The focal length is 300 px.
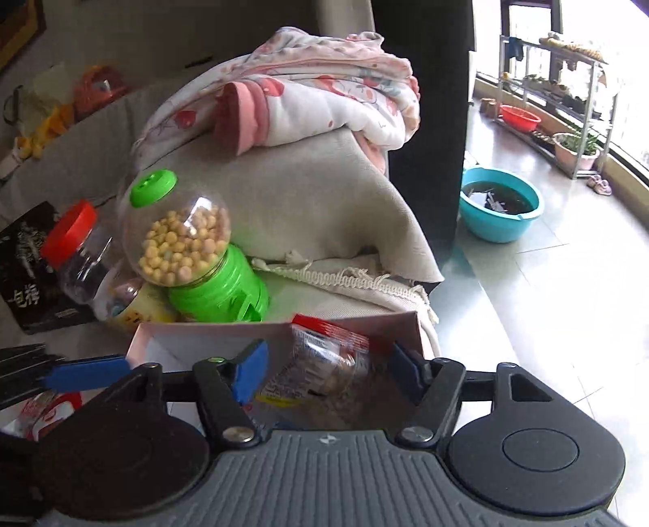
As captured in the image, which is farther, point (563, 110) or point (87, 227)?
point (563, 110)

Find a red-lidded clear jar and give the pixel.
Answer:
[77,251]

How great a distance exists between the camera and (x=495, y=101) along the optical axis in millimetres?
1974

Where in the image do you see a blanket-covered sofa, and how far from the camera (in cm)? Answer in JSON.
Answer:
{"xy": [308, 195], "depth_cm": 24.2}

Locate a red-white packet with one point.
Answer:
(49,410)

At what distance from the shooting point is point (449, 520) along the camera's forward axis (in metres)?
0.033

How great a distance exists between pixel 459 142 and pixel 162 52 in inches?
39.41

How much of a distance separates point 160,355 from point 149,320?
0.068 metres

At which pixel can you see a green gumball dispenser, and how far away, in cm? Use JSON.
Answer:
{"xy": [191, 251], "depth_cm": 19.7}

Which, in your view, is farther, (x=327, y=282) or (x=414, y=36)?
(x=414, y=36)

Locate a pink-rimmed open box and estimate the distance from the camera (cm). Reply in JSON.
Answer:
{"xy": [195, 339], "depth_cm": 18.6}

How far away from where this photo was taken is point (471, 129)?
6.137ft

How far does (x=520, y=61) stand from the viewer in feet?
4.921

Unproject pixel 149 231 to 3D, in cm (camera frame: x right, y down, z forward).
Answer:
(-13.5, -3.2, 19.9)

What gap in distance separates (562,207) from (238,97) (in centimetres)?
159.8

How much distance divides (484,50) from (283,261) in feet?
10.971

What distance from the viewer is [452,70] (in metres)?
0.624

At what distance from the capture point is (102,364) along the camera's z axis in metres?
0.133

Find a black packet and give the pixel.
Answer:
[29, 276]

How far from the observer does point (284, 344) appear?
6.98 inches

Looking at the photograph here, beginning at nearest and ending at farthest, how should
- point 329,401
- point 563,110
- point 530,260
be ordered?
1. point 329,401
2. point 530,260
3. point 563,110

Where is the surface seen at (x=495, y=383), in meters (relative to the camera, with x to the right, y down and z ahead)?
(0.051, 0.034, 0.078)

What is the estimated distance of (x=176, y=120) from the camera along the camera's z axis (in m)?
0.262
